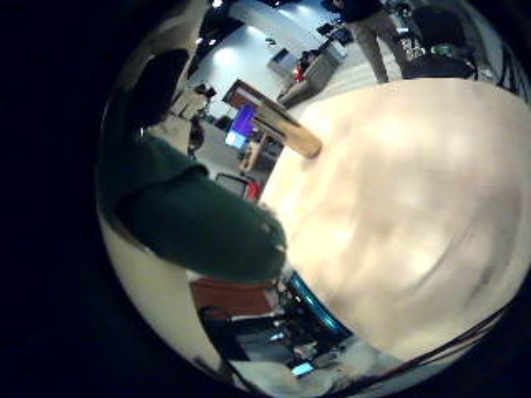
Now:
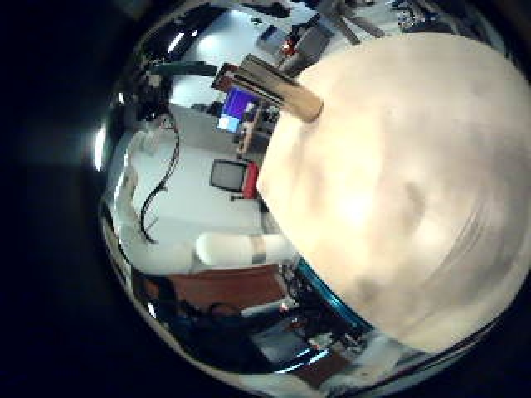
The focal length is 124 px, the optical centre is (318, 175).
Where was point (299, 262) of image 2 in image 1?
[291, 276]
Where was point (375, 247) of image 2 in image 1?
[351, 263]
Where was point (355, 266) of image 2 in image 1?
[336, 277]
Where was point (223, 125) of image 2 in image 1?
[230, 140]
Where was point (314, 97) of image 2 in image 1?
[314, 137]
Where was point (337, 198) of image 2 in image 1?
[326, 223]
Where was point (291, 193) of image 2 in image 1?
[290, 216]
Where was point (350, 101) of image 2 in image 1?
[343, 146]
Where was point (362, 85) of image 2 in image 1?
[353, 133]
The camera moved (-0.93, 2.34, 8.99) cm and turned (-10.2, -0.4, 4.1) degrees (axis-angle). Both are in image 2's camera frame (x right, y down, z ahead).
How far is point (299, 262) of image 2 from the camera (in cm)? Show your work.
In image 1: (291, 276)
Lens distortion: too large to triangulate
Estimated depth ≈ 37.6 cm
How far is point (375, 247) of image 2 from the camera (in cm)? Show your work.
In image 1: (351, 263)
Lens distortion: too large to triangulate
Estimated depth ≈ 19.1 cm
